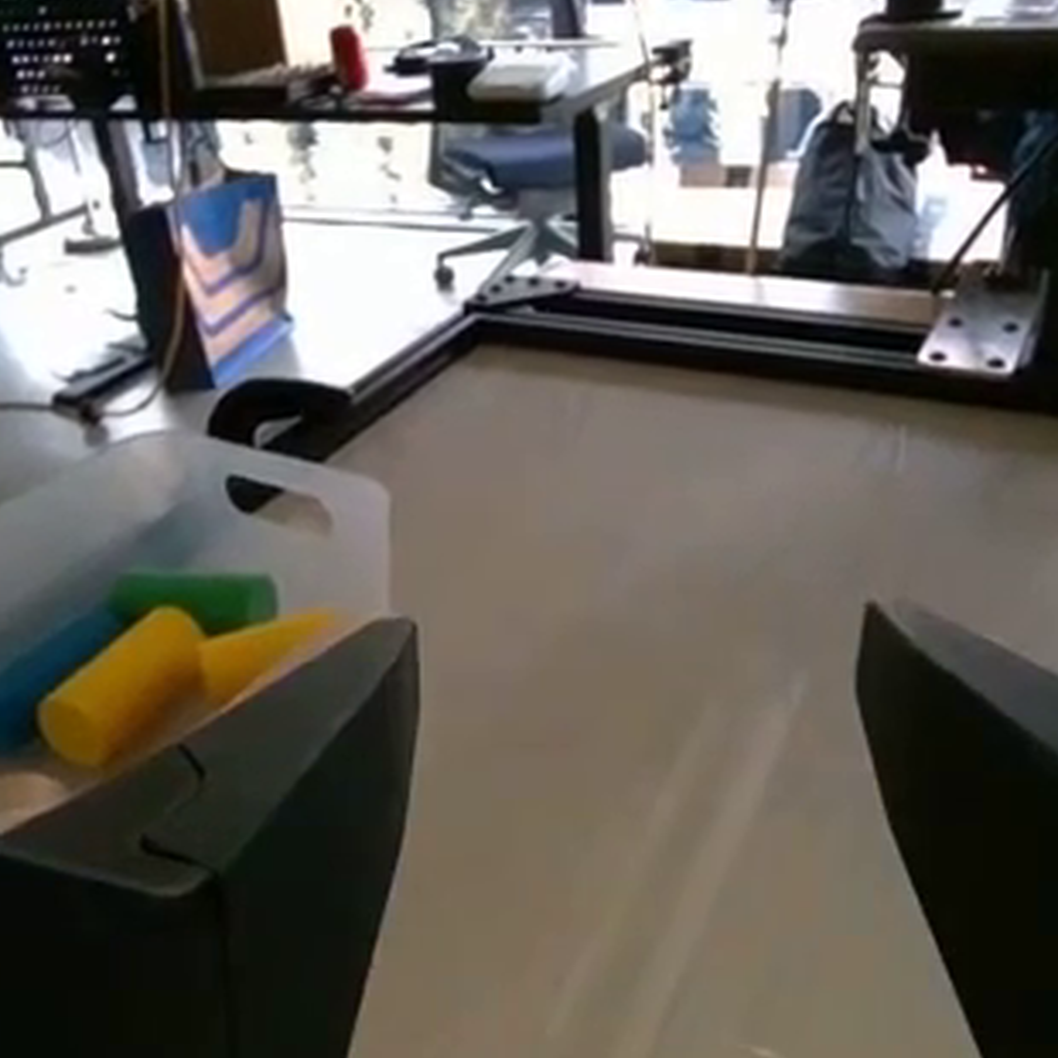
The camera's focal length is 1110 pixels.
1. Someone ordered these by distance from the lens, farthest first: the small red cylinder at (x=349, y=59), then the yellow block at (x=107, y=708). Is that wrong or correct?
Correct
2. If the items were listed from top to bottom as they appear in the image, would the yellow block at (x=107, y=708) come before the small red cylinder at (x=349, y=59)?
No
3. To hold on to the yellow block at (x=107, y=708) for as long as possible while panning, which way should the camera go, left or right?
Left
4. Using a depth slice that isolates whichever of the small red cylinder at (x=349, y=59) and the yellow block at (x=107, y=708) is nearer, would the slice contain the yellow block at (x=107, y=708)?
Yes
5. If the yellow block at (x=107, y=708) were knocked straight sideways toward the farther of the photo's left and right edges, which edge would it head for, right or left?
Right
